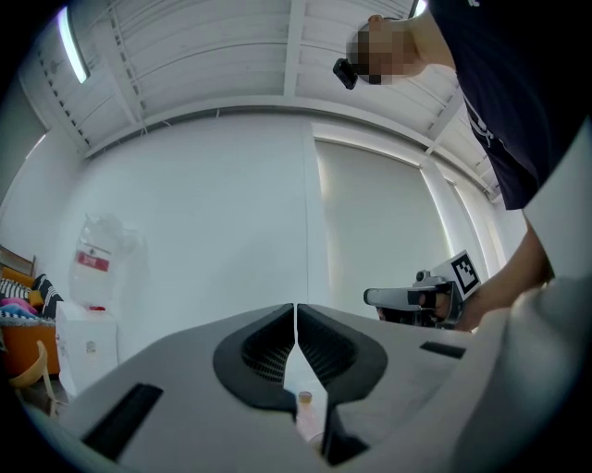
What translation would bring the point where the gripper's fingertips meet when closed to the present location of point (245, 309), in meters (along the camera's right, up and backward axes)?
(-0.204, -0.234, -0.392)

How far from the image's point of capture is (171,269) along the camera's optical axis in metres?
0.524

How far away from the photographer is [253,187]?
0.755 meters

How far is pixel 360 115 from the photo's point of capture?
1.162m

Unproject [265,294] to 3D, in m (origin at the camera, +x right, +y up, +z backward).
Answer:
(-0.122, -0.233, -0.534)

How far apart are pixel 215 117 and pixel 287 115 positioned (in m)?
0.807

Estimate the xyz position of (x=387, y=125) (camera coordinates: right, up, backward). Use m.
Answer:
(1.084, 1.322, -1.211)

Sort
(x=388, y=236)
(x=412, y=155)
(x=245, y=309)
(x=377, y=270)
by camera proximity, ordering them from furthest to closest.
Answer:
1. (x=412, y=155)
2. (x=388, y=236)
3. (x=377, y=270)
4. (x=245, y=309)

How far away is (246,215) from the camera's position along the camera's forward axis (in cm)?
67.6

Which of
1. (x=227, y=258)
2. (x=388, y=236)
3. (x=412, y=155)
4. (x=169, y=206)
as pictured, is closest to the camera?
(x=227, y=258)

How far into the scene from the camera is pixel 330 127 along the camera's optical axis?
1227 millimetres

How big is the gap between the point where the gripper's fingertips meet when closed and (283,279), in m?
0.476

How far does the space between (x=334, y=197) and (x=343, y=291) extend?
693 mm

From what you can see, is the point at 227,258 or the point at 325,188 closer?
the point at 227,258

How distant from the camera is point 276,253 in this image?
610 millimetres

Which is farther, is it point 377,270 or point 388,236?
point 388,236

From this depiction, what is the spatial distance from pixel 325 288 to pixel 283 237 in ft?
0.960

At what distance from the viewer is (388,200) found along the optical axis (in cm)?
113.2

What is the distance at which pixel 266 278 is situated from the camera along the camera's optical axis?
562mm

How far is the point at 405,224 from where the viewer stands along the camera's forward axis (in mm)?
1049

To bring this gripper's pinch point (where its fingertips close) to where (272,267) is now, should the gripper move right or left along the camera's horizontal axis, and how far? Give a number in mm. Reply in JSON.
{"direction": "left", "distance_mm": 105}

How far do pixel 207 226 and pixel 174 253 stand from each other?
0.216 meters

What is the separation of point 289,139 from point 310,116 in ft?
2.073

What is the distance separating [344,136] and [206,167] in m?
1.406

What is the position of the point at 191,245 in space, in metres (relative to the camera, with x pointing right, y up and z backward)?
(-0.501, -0.041, -0.584)

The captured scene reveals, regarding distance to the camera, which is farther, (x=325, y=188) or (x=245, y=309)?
(x=325, y=188)

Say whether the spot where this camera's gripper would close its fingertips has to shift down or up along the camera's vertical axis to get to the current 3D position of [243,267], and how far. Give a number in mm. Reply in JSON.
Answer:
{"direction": "down", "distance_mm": 78}
